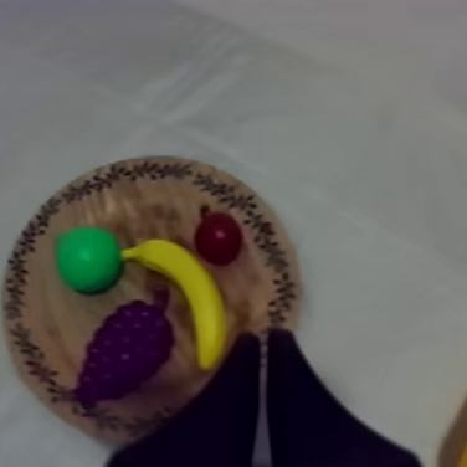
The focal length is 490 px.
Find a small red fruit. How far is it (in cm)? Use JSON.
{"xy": [217, 239], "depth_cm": 45.1}
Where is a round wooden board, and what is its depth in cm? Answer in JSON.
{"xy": [139, 196], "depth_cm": 50.4}
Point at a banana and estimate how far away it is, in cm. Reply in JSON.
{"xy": [162, 256], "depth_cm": 44.5}
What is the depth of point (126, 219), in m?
0.50
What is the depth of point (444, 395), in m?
0.43
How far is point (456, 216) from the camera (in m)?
0.53
